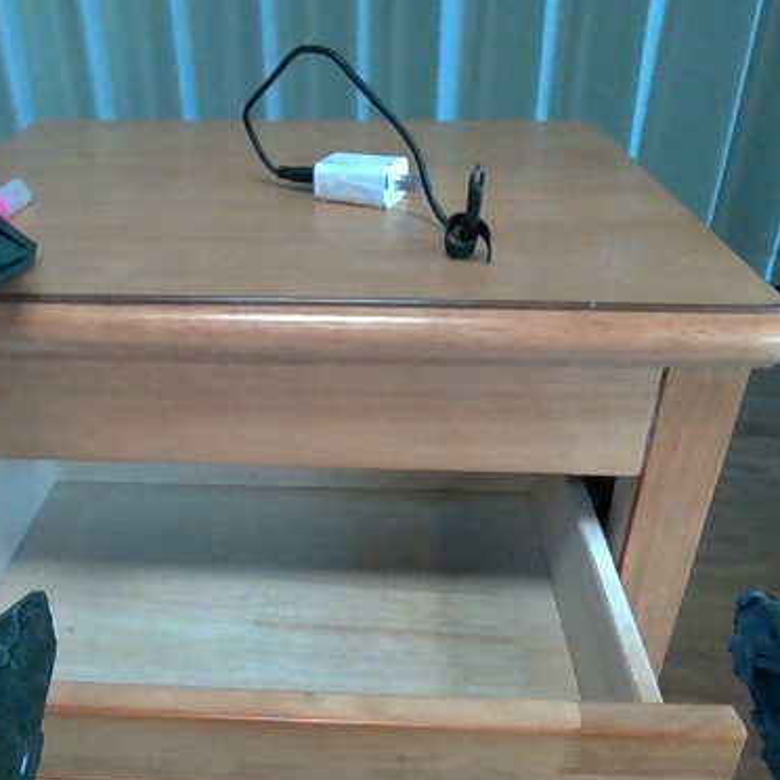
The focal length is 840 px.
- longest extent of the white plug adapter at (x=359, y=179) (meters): 0.053
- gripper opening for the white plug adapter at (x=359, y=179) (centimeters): 3.0
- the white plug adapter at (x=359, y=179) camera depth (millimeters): 475
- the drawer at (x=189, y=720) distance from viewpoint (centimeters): 29.0
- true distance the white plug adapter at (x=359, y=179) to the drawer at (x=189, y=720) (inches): 12.3
